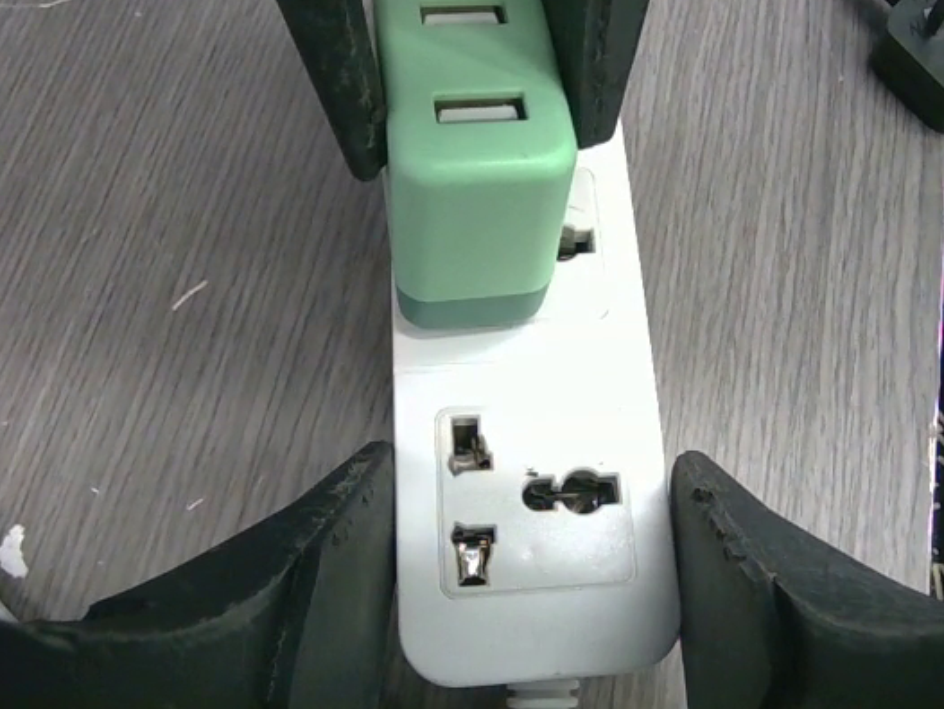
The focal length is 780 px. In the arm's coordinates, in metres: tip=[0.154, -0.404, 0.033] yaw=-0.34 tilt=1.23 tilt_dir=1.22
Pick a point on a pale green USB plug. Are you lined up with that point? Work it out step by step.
Pale green USB plug: at (480, 117)
Where the gripper would land if lowered vertically: (532, 466)
Error right in the picture ≈ -0.008 m
Error up in the picture ≈ 0.034 m
Picture right, in the arm's axes = (cos(yaw), sin(yaw)) = (cos(-0.34), sin(-0.34)) = (0.943, -0.333)
Picture up, in the arm's axes = (-sin(yaw), cos(yaw)) = (0.333, 0.943)
Move = error right × picture right + error up × picture up = -0.008 × (0.943, -0.333) + 0.034 × (0.333, 0.943) = (0.004, 0.035) m
New position = tip + move = (0.154, -0.404) + (0.004, 0.035) = (0.158, -0.369) m
Length of the move = √(0.004² + 0.035²) = 0.035 m
Lined up (within 0.02 m)? 0.035 ≥ 0.02, so no
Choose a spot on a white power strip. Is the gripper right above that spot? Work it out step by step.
White power strip: at (537, 587)
Where the gripper would land if lowered vertically: (532, 466)
Error right in the picture ≈ 0.001 m
Error up in the picture ≈ -0.024 m
Picture right, in the arm's axes = (cos(yaw), sin(yaw)) = (cos(-0.34), sin(-0.34)) = (0.943, -0.333)
Picture up, in the arm's axes = (-sin(yaw), cos(yaw)) = (0.333, 0.943)
Move = error right × picture right + error up × picture up = 0.001 × (0.943, -0.333) + (-0.024) × (0.333, 0.943) = (-0.007, -0.023) m
New position = tip + move = (0.154, -0.404) + (-0.007, -0.023) = (0.147, -0.427) m
Length of the move = √((-0.007)² + (-0.023)²) = 0.024 m
Lined up (within 0.02 m)? 0.024 ≥ 0.02, so no
